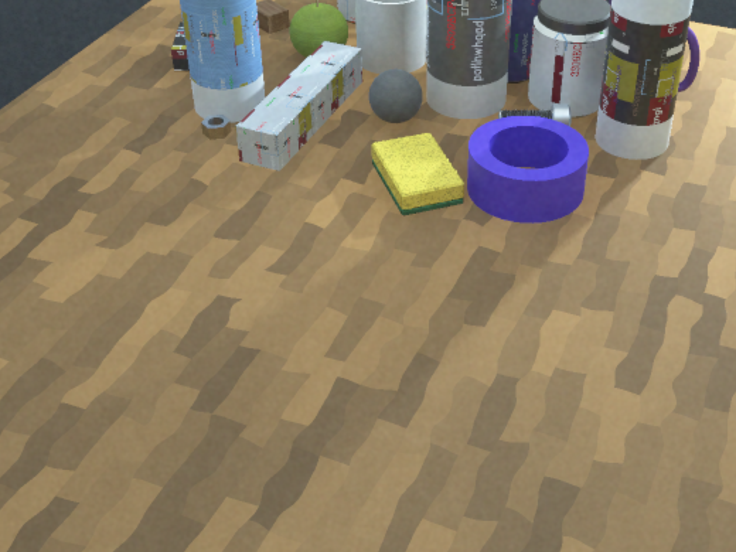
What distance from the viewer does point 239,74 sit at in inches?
43.78

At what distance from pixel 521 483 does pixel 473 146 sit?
1.208ft

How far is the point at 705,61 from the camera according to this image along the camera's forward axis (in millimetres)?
1230

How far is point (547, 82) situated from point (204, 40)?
35.5 centimetres

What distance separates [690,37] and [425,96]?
290 millimetres

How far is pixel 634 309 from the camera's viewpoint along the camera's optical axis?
0.897 m

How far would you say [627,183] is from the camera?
104.1 centimetres

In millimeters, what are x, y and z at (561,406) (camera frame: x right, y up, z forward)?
(147, -100, 814)

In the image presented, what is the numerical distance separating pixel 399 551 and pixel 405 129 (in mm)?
529

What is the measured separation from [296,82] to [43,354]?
1.326ft

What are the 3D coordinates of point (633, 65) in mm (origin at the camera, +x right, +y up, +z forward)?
(254, 202, 1010)

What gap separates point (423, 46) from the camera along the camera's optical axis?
1220 millimetres

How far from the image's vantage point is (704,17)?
8.966ft

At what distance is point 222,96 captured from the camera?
1124mm

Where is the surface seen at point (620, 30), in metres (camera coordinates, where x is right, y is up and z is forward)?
(0.240, 0.233, 1.000)

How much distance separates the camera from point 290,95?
1.101 metres

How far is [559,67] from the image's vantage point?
109.5 cm
